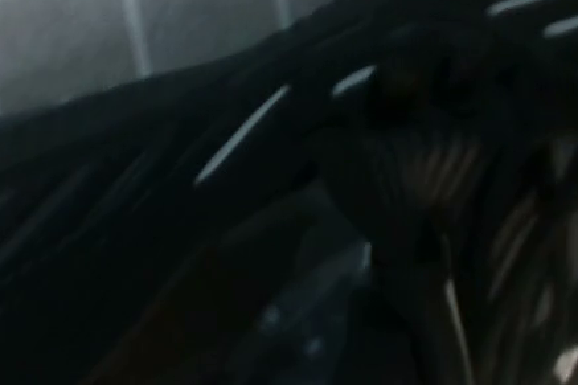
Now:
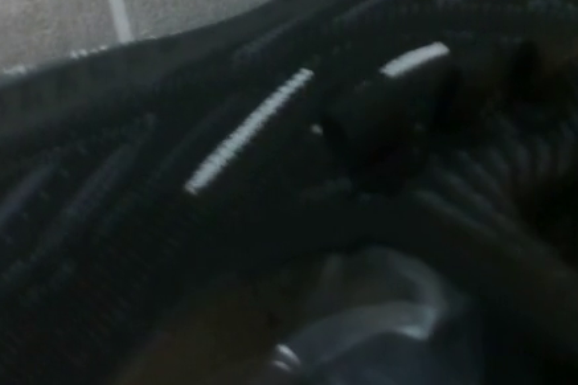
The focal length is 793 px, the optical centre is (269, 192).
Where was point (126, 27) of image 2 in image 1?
[150, 69]
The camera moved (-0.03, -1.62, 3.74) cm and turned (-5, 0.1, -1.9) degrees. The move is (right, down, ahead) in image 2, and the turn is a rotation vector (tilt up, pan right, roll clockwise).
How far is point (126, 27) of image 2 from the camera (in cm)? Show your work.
In image 1: (150, 69)
Lens distortion: small
Corrected for the turn = (150, 69) rotated by (5, -0.1, 1.9) degrees = (152, -7)
Disparity in y = -7 - 27 = -34 px
Pixels from centre = -7 - 192 = -199 px
Depth = (focal length · move down - pixels from centre · move ahead) / disparity = (793 · (-1.62) - (-199) · 3.74) / (-34) = (-1284.66 - (-744.26)) / (-34) = -540.4 / (-34) = 15.9 cm
